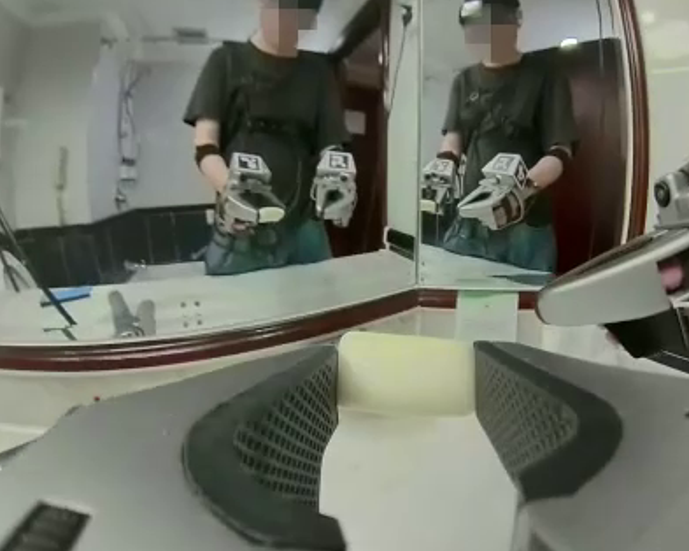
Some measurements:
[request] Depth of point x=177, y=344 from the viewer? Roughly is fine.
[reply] 31 centimetres
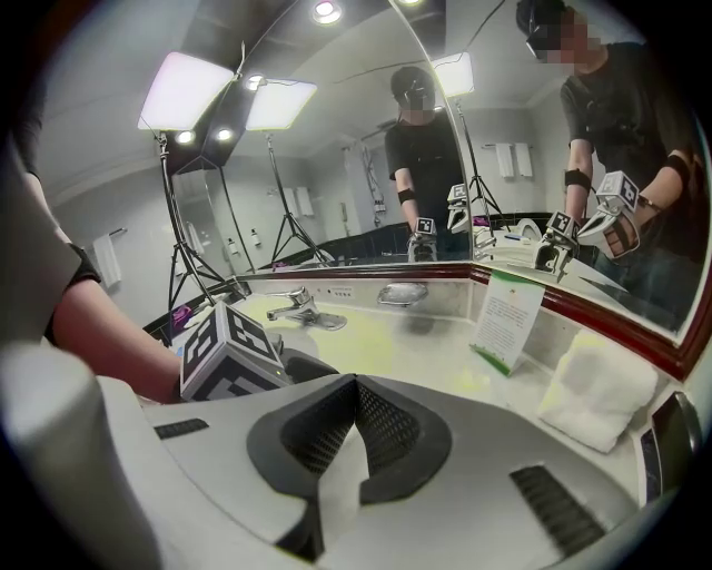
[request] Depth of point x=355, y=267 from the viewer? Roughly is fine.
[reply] 46 centimetres
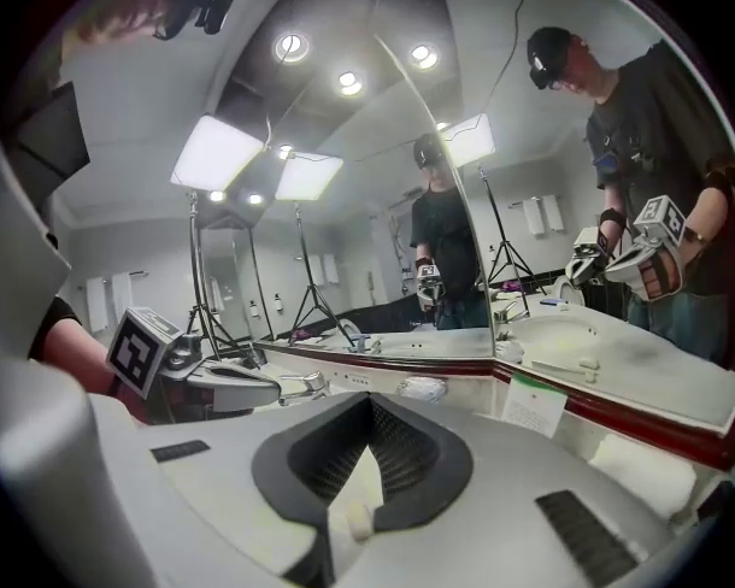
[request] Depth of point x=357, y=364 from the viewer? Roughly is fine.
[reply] 50 centimetres
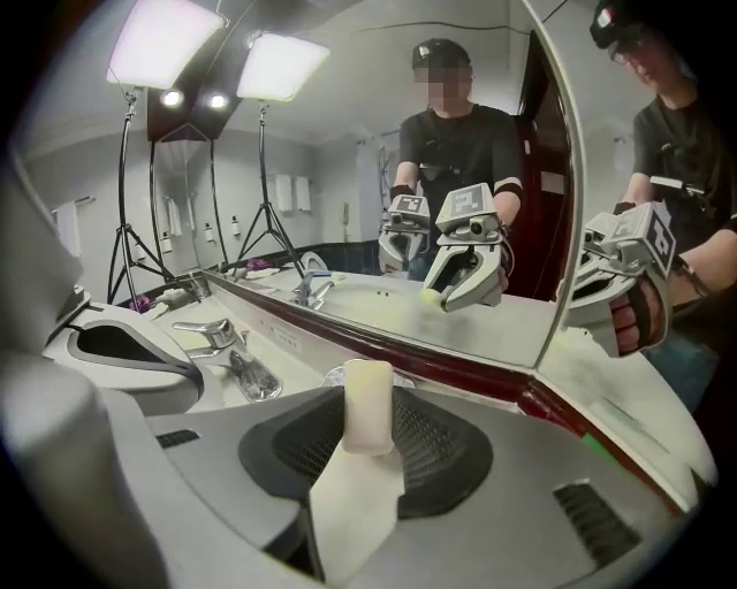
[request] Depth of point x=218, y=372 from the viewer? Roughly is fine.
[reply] 29 centimetres
